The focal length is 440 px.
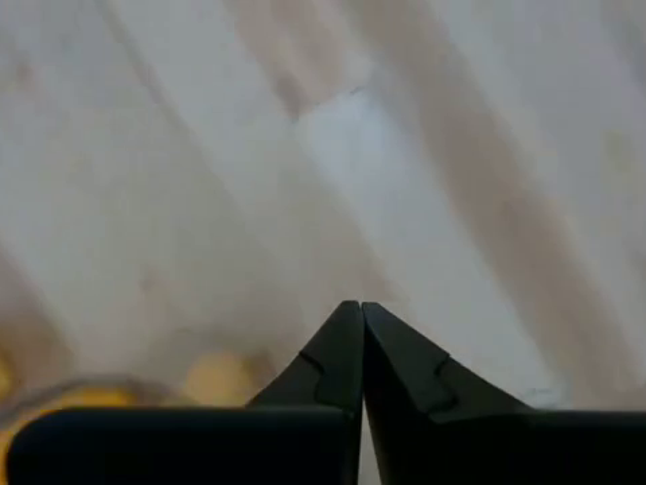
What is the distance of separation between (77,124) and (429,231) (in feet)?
0.55

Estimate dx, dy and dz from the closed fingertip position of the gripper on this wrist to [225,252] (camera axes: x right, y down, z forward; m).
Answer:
(-0.054, -0.015, 0.089)

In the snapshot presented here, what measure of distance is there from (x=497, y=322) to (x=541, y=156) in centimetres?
8.2

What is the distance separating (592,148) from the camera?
212 millimetres

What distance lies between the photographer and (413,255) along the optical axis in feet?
0.67

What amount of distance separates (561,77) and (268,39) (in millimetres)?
141

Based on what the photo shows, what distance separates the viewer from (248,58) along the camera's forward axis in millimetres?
198

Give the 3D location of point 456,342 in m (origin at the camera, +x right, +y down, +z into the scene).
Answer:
(0.063, 0.047, 0.207)

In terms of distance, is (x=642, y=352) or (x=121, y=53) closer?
(x=121, y=53)

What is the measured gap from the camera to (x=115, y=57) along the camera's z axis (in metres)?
0.19

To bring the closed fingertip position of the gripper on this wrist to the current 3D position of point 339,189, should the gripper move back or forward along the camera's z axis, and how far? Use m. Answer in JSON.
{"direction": "forward", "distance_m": 0.093}

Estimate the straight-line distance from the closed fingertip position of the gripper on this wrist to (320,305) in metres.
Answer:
0.09

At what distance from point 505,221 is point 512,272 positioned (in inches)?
0.97

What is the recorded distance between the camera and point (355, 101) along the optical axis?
0.20 meters

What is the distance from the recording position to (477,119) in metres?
0.21

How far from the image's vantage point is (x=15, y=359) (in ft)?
0.63

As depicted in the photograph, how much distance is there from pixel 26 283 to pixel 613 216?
275 millimetres

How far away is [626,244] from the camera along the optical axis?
21.3 cm

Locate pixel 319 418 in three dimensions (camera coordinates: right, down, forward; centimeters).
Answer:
(0.0, 1.4, 3.5)

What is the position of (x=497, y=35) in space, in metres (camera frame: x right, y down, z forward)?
(0.083, -0.098, 0.208)

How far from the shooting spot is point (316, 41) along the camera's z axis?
0.658ft

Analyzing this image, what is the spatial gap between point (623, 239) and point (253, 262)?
0.18 metres

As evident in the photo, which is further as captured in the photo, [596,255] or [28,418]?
[596,255]

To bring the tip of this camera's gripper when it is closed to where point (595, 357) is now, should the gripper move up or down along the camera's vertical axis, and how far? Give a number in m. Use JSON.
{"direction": "down", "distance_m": 0.037}
